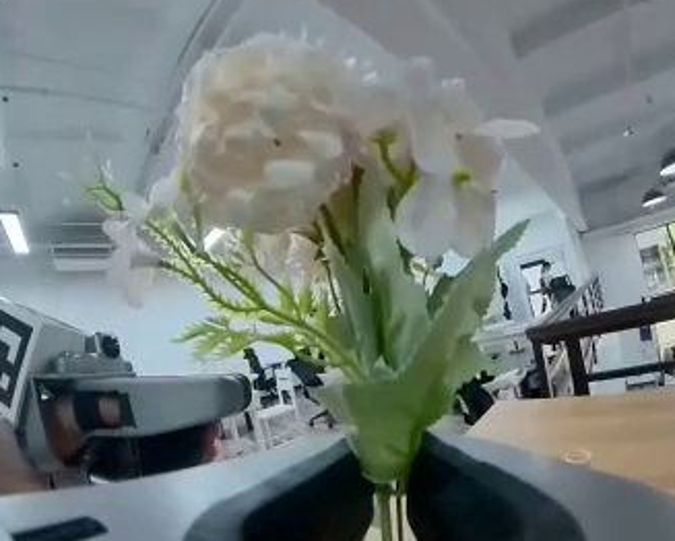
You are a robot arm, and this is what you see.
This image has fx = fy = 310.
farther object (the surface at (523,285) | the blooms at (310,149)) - the surface at (523,285)
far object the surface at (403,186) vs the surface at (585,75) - the surface at (585,75)
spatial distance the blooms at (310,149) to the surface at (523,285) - 5.77 m
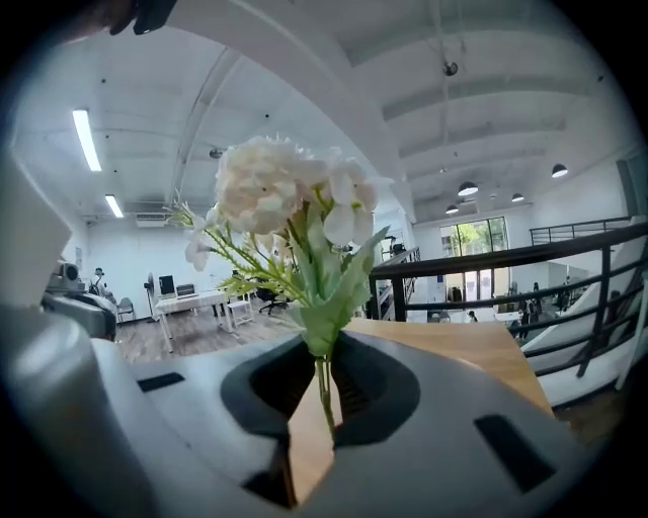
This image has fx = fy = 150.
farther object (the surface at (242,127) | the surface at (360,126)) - the surface at (242,127)
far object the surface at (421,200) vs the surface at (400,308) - the surface at (421,200)
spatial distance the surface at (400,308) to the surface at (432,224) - 6.18 m
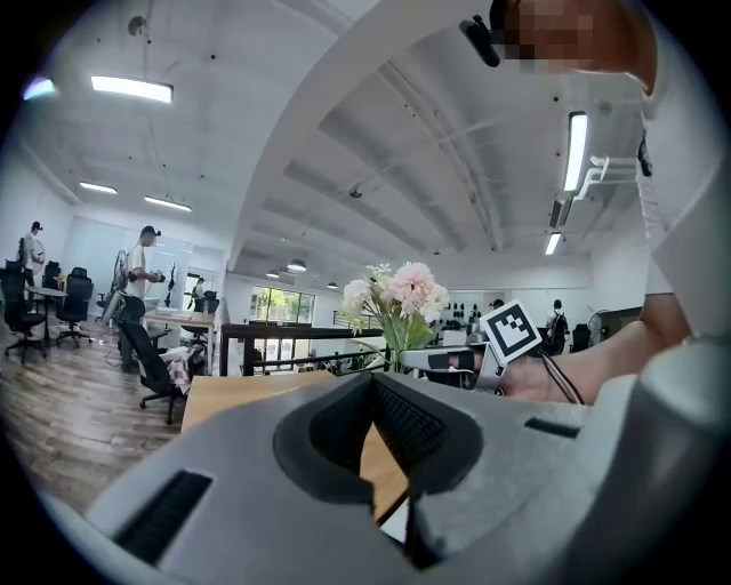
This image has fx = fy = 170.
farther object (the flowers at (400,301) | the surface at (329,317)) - the surface at (329,317)
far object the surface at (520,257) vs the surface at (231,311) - the surface at (231,311)
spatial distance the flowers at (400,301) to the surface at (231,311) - 7.39 m
